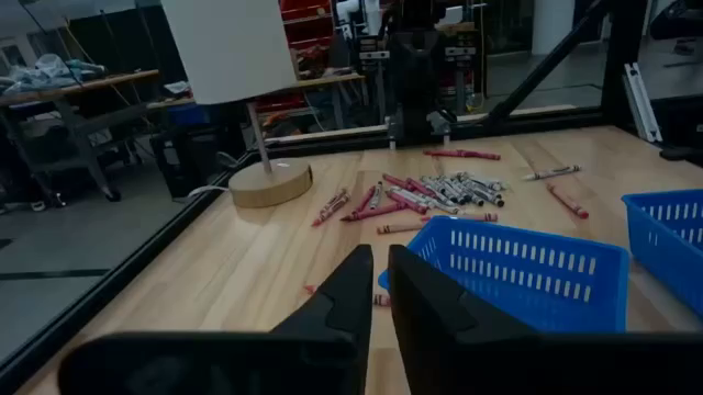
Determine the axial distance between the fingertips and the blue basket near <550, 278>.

Something like 16.2 centimeters.

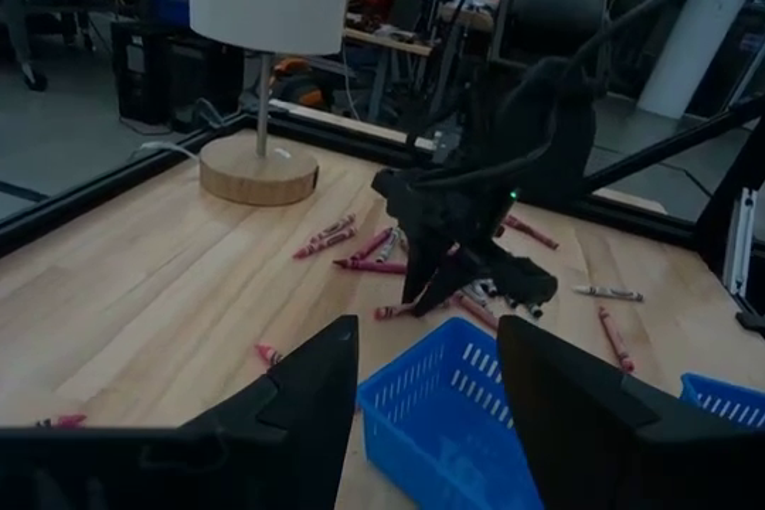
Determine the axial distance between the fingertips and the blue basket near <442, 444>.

Something like 14.7 centimeters.

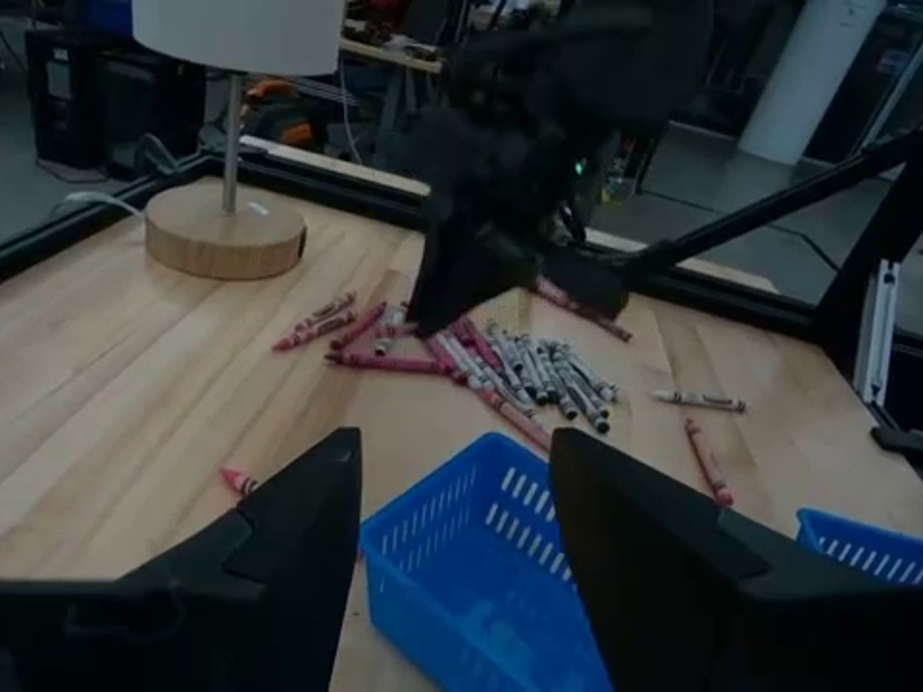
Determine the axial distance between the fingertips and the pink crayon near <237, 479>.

Something like 19.8 centimeters.

